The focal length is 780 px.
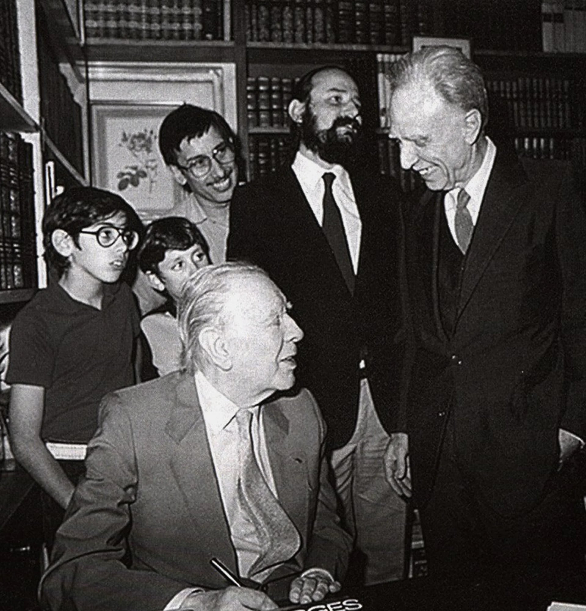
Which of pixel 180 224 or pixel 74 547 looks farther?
pixel 180 224

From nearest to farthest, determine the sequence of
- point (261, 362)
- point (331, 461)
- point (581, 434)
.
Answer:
1. point (261, 362)
2. point (581, 434)
3. point (331, 461)

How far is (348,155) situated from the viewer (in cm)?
235

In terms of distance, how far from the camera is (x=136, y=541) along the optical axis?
138cm

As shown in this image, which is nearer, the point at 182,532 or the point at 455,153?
the point at 182,532

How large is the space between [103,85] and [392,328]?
7.28ft

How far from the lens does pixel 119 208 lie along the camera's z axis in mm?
2303

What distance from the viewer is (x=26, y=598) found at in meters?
1.86

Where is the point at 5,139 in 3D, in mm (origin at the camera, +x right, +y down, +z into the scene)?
(-710, -411, 1930)

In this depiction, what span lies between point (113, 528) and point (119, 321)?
1.07 meters

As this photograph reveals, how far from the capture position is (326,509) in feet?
5.09

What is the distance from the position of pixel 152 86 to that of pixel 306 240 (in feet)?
6.13

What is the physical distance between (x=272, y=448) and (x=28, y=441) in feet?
2.62

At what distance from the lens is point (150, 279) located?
101 inches

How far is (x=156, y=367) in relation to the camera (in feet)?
8.20

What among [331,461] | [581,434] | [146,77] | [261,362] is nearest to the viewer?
[261,362]

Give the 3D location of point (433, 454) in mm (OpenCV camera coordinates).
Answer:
(334, 353, 1856)

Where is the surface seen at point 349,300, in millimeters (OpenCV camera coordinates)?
(160, -15, 2227)

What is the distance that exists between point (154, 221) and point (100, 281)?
37 cm

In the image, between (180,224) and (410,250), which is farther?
(180,224)

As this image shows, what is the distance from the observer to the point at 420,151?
1.80m

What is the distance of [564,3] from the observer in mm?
3770

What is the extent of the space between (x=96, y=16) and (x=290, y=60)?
87 cm
